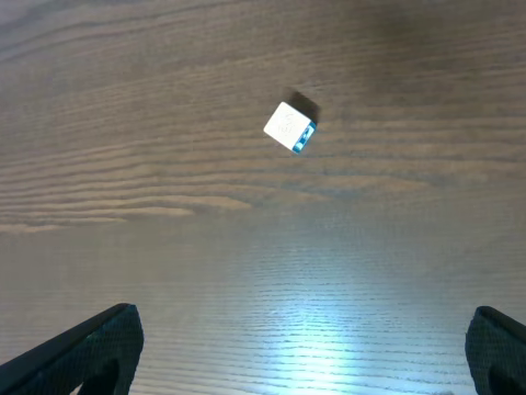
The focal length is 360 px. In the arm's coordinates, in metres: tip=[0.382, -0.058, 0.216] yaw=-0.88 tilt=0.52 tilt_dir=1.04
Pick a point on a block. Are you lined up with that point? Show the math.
Block: at (289, 126)
Going straight down, the gripper lands at: (348, 244)
Offset right in the image ~ -0.046 m
Offset up in the image ~ 0.099 m
Image right, in the arm's axes = (cos(yaw), sin(yaw)) = (cos(-0.88), sin(-0.88)) = (0.637, -0.771)
Image up, in the arm's axes = (-sin(yaw), cos(yaw)) = (0.771, 0.637)
Move = offset right * image right + offset up * image up = -0.046 * (0.637, -0.771) + 0.099 * (0.771, 0.637) = (0.047, 0.099) m
Target = tip + move = (0.382, -0.058) + (0.047, 0.099) = (0.429, 0.041) m
Distance to move = sqrt(0.047**2 + 0.099**2) = 0.110 m
Lined up (within 0.02 m)? 0.110 >= 0.02, so no
